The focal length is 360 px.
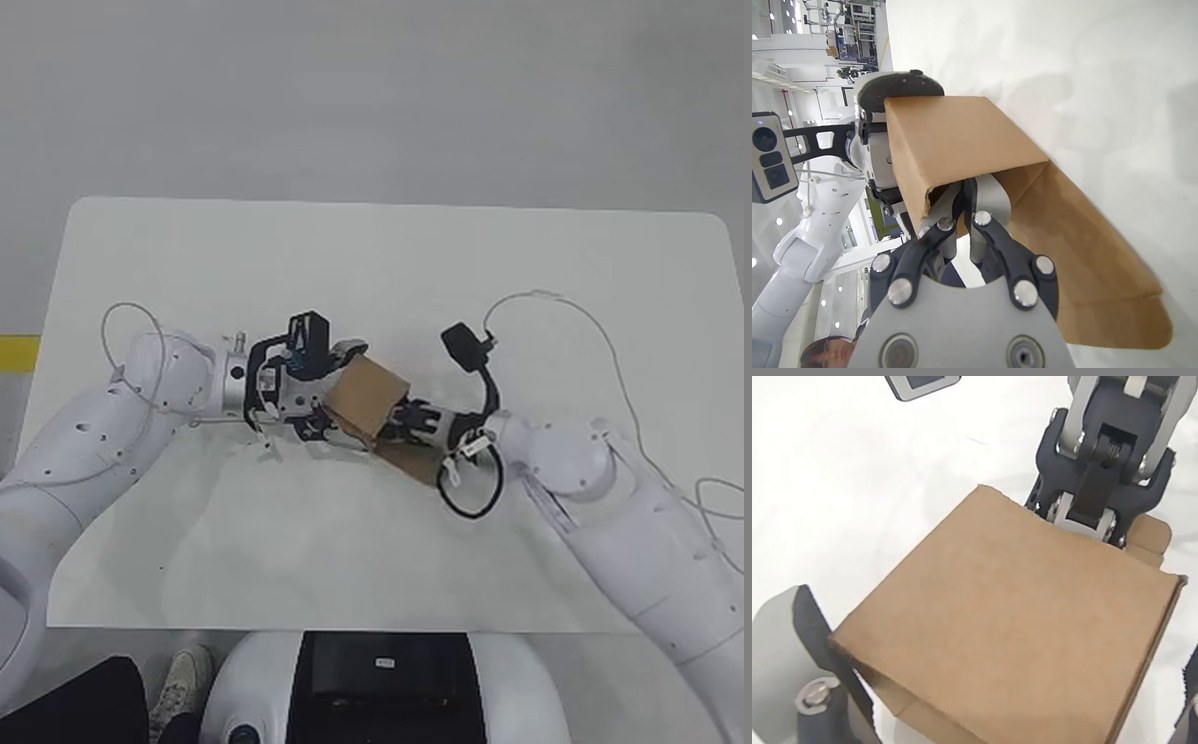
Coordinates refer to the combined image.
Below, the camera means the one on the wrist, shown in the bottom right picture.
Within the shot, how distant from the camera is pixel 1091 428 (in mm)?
112

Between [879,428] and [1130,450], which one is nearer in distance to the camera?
[1130,450]

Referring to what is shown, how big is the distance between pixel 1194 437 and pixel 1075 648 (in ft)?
0.939

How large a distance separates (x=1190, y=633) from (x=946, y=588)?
0.147m

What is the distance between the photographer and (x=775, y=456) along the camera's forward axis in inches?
11.56

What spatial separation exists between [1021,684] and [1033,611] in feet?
0.079

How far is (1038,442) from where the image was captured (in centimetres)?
29.3

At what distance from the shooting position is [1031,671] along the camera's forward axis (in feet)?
0.308

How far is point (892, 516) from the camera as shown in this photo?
0.814 feet

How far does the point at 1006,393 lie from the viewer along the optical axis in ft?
1.113

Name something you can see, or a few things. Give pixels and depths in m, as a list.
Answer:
- carton [1006,642]: 0.100 m

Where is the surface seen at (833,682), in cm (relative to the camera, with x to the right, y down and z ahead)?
(-3.3, 2.8, 8.4)

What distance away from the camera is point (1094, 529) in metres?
0.123

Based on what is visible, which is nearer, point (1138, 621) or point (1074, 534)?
point (1138, 621)

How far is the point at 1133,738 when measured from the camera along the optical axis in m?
0.150

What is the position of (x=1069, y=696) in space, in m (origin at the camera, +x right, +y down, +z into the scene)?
(0.025, 0.036, 0.089)

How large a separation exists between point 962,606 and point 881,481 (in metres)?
0.185

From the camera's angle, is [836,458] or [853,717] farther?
[836,458]
